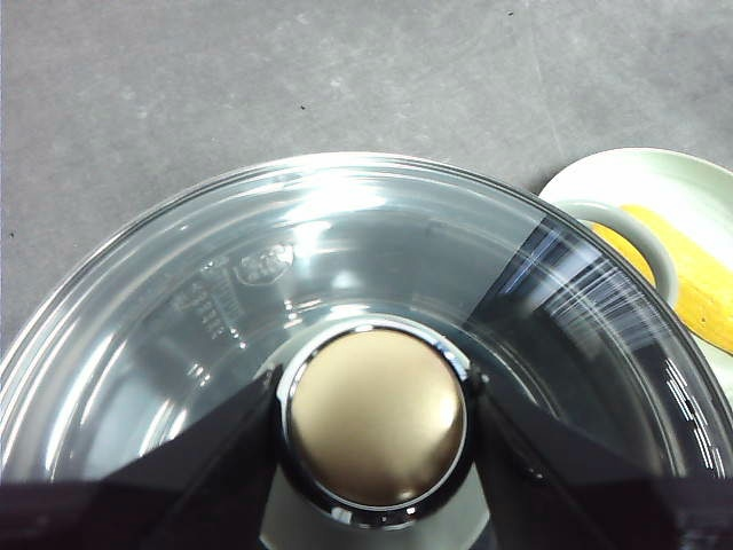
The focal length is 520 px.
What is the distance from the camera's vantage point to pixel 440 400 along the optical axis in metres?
0.112

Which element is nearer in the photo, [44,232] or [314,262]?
[314,262]

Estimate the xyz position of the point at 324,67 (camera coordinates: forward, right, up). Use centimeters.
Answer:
(44.3, -4.3, 17.7)

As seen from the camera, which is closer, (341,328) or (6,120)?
(341,328)

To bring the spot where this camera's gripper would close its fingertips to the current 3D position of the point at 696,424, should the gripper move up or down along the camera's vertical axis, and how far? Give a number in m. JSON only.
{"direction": "down", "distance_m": 0.022}

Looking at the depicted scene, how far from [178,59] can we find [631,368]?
1.374 feet

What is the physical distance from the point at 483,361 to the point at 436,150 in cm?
23.2

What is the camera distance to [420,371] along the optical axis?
0.377 feet

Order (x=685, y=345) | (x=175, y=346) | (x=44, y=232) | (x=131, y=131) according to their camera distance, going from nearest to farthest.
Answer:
(x=685, y=345), (x=175, y=346), (x=44, y=232), (x=131, y=131)

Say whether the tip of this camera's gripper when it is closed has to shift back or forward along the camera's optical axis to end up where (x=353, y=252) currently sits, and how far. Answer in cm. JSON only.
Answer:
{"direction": "forward", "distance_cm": 8.7}

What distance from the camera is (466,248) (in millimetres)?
215

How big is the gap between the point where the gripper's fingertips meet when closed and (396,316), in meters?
0.092

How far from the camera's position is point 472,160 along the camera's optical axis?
40.1 cm

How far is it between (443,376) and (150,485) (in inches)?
2.45

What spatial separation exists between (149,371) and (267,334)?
47 millimetres

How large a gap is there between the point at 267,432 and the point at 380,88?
378 millimetres

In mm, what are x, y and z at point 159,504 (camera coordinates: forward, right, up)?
(67, -28, -30)

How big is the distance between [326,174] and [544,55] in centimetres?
33.6

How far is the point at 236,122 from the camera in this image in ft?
1.340

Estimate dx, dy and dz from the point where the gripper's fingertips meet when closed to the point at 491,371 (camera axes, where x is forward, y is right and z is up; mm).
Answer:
(79, 47, -12)

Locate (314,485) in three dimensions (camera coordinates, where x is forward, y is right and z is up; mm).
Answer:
(107, -12, -43)

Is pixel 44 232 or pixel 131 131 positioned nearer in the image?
pixel 44 232

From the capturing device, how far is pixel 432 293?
221 mm

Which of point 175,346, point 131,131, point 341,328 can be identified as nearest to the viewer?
point 341,328

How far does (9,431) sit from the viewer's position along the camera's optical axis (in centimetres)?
16.7

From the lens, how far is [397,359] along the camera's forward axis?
0.380 ft

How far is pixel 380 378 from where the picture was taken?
0.114 metres
